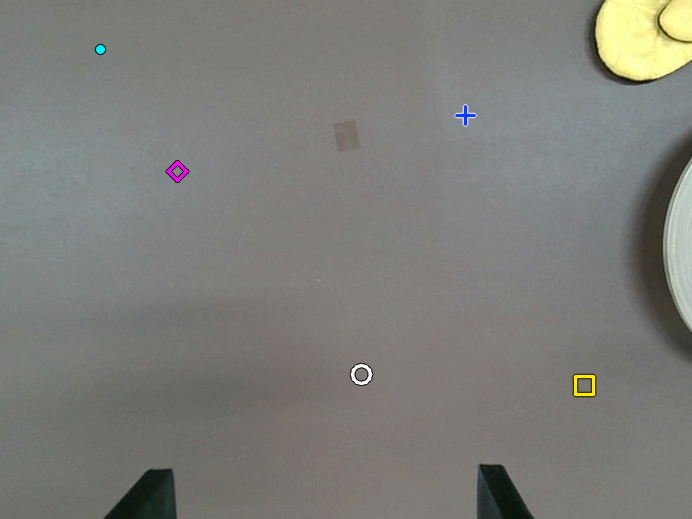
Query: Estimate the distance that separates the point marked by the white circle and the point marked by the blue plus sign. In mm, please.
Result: I'd say 302 millimeters.
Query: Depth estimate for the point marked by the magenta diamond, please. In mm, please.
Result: Depth: 563 millimeters.
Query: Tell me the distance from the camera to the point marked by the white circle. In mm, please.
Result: Its depth is about 568 millimeters.
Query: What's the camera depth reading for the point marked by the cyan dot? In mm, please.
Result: Maybe 557 millimeters.
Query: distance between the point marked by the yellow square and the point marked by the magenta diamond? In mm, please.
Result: Close to 507 millimeters.
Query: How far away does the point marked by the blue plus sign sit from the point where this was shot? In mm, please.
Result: Roughly 538 millimeters.
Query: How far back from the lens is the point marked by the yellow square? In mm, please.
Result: That's 554 millimeters.
